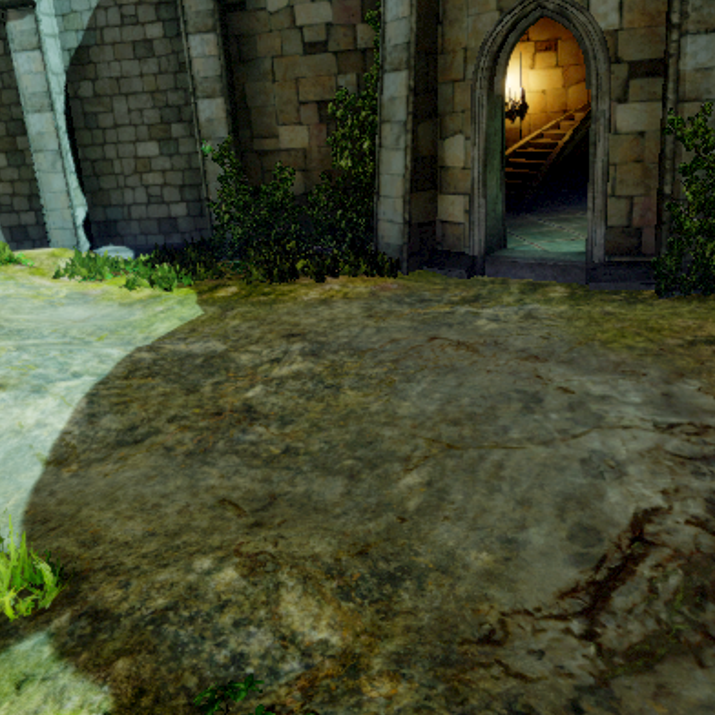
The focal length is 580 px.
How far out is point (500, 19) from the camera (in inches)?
309

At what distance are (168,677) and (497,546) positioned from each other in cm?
186

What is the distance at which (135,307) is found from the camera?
8973 millimetres

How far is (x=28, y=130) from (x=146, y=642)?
39.8 feet

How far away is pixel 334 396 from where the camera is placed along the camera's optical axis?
558cm

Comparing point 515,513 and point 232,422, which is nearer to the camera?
point 515,513

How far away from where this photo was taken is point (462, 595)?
126 inches

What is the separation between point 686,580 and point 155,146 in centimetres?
1184

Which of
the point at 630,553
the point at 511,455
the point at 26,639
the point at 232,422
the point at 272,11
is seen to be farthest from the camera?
the point at 272,11

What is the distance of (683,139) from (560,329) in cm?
291

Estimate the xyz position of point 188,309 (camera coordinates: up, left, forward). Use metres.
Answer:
(0.75, 2.45, 8.64)

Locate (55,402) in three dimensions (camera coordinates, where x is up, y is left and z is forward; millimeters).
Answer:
(-359, 2652, 5355)

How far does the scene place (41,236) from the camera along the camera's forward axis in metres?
13.0

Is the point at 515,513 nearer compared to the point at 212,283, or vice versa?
the point at 515,513

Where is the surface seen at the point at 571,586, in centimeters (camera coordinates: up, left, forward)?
(-121, -116, 322)

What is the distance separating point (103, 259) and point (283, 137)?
4.10 metres

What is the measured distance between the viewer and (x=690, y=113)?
6824 millimetres

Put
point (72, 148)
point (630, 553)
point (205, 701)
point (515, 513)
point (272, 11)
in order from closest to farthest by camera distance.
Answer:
point (205, 701) → point (630, 553) → point (515, 513) → point (272, 11) → point (72, 148)

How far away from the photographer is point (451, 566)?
341 centimetres

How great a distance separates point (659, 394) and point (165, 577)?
411 cm

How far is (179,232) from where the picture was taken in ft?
40.4

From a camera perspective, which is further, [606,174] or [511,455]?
[606,174]

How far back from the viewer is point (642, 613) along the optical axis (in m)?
3.02
